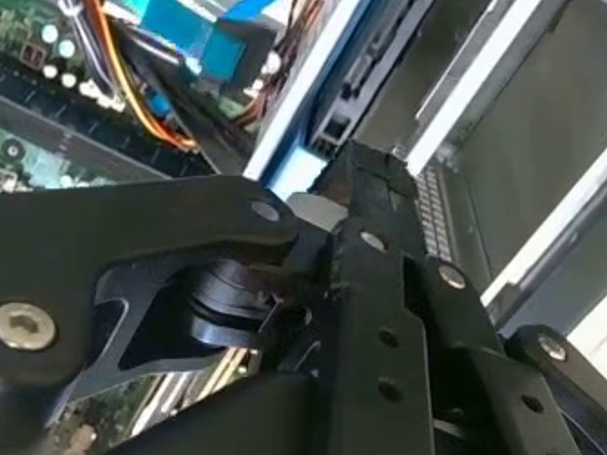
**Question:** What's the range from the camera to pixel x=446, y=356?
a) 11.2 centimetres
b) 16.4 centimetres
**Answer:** a

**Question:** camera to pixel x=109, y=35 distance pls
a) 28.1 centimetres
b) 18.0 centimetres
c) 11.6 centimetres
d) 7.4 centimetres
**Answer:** a

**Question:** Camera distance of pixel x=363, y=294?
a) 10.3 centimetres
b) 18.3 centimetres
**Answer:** a

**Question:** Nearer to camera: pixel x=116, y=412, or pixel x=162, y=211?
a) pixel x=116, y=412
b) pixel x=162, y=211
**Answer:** b

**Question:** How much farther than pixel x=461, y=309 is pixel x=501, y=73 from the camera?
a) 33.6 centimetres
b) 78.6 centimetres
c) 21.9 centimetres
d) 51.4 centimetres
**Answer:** c

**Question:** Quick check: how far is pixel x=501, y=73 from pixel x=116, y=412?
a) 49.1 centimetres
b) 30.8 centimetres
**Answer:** b

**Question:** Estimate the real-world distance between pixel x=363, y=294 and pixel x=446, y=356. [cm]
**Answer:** 1.9 centimetres

